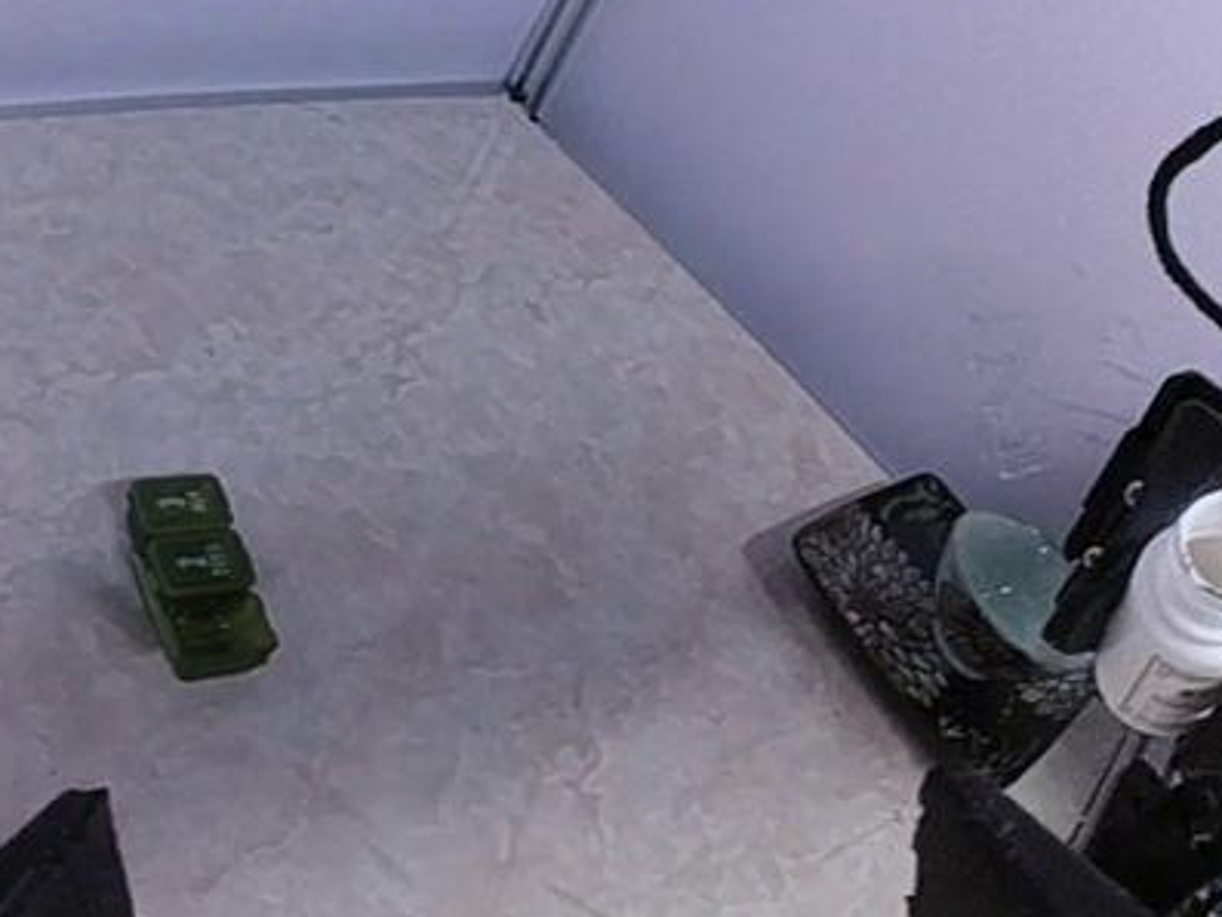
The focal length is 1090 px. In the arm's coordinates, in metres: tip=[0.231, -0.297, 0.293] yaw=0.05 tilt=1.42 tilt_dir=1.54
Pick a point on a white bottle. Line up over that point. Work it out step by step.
White bottle: pixel (1198, 616)
Spot straight below the gripper: below the image
Gap right in the image: about 0.133 m
Gap up in the image: about 0.053 m
Image right, in the arm's axes = (cos(yaw), sin(yaw)) = (cos(0.05), sin(0.05)) = (0.999, 0.050)
Image up, in the arm's axes = (-sin(yaw), cos(yaw)) = (-0.050, 0.999)
Move = gap right * image right + gap up * image up = 0.133 * (0.999, 0.050) + 0.053 * (-0.050, 0.999) = (0.130, 0.060) m
Target = tip + move = (0.231, -0.297) + (0.130, 0.060) = (0.361, -0.237) m
Distance to move = sqrt(0.130^2 + 0.060^2) = 0.143 m
Lined up already (within 0.02 m)? 0.143 >= 0.02, so no
